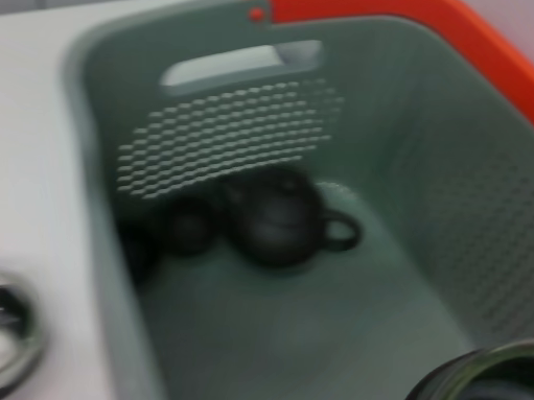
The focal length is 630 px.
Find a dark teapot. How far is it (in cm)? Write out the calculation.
Location: (278, 216)
Edges: (279, 166), (302, 262)
Apparent span = sqrt((302 - 279)**2 + (262 - 166)**2) = 99 px
Actual span ~ 7.3 cm
Depth = focal length * actual span / apparent span = 630 * 7.3 / 99 = 46.5 cm
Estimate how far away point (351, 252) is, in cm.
50.3
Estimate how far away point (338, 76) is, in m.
0.456
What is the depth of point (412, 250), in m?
0.504
